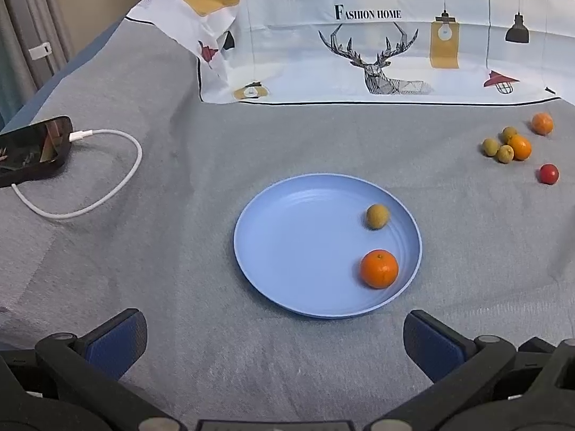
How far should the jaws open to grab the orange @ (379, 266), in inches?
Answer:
Roughly 1.5 in
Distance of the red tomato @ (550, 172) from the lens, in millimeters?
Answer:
Roughly 459 mm
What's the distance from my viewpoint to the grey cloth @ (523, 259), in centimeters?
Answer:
Roughly 38.6 cm
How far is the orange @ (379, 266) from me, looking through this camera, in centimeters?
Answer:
Roughly 36.8 cm
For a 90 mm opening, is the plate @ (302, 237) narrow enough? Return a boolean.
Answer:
False
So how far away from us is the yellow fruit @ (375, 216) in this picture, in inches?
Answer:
Roughly 16.6 in
